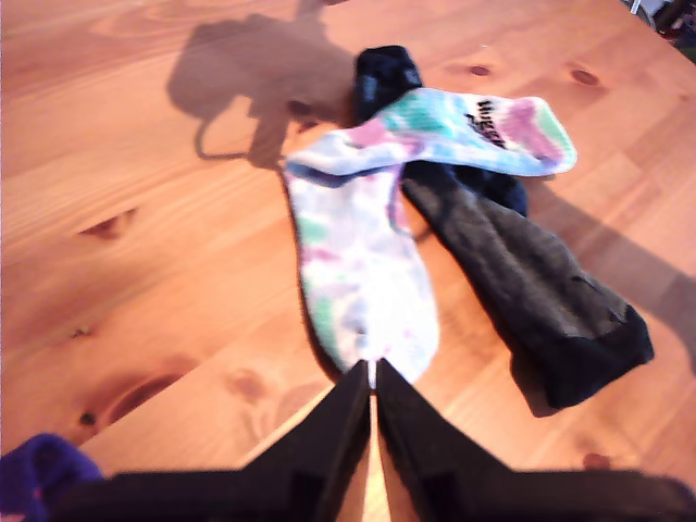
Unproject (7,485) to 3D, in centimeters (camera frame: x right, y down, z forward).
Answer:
(-11.8, 7.2, 16.3)

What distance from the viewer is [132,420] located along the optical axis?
8.60 inches

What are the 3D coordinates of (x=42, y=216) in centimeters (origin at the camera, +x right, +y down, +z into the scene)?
(-16.2, -2.8, 25.3)

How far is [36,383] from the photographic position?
0.708 ft

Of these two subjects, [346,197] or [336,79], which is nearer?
[346,197]

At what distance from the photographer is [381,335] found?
25.4 centimetres

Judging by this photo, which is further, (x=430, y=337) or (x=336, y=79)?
(x=336, y=79)

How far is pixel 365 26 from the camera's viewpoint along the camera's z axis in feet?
1.31

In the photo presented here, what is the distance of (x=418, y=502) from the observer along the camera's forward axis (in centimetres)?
7.7

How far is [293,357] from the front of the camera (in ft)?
0.82

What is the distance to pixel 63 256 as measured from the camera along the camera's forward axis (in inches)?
9.68

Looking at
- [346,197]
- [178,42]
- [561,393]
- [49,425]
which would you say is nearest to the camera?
[49,425]

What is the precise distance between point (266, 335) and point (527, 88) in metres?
0.31

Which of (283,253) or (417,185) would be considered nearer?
(283,253)

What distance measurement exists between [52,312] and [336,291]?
0.14m

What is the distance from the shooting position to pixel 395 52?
33.4 centimetres

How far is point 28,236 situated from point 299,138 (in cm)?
16.2

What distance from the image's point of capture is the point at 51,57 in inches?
11.92

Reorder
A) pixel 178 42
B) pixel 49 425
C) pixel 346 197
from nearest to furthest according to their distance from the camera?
pixel 49 425 → pixel 346 197 → pixel 178 42

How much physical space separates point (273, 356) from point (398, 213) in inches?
4.58

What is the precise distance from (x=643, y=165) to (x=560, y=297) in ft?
0.65

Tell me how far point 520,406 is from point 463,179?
146mm

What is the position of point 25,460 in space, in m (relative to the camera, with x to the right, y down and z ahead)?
(-0.113, 0.064, 0.166)
